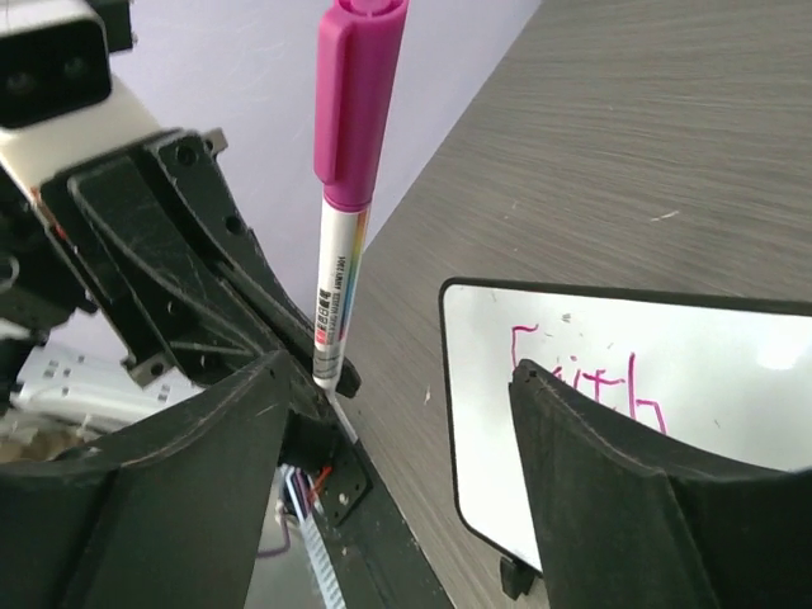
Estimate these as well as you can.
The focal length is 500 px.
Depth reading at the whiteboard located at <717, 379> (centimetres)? 22.6 cm.
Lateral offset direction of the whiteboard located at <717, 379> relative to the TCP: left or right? My answer: right.
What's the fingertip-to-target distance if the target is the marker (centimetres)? About 9.6 cm straight-line.
